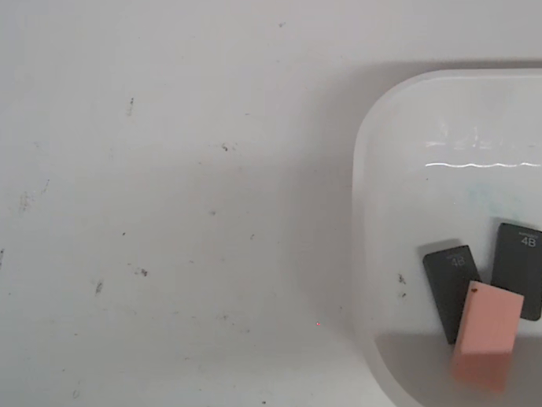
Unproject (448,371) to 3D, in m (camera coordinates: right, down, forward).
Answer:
(0.089, 0.078, 0.255)

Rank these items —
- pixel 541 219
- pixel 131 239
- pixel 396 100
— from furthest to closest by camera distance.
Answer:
pixel 131 239, pixel 541 219, pixel 396 100

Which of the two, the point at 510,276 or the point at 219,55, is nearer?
the point at 510,276

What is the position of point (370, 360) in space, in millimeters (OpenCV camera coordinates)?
(39, 57, 202)

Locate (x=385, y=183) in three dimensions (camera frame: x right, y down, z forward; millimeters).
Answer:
(67, -11, 296)

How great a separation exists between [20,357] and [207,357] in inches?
3.91

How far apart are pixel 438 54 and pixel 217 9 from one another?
16.2 centimetres

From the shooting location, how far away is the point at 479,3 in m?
0.364

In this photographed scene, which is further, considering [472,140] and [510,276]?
[472,140]

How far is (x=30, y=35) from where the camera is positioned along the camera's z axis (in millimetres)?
404

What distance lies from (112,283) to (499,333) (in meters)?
0.205

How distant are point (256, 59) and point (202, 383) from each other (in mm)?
202

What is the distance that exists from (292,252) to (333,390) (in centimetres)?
7.4

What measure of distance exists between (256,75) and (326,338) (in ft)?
0.569

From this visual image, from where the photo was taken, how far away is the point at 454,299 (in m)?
0.261

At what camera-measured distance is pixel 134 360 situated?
0.932 feet

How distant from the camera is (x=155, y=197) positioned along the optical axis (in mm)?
326

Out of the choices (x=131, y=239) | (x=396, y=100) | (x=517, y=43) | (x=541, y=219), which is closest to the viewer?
(x=396, y=100)

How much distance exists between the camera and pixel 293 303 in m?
0.285

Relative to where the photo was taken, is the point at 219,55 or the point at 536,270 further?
the point at 219,55

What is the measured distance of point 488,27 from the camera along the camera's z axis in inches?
13.89

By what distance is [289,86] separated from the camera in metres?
0.351

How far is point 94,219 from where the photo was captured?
0.325 m
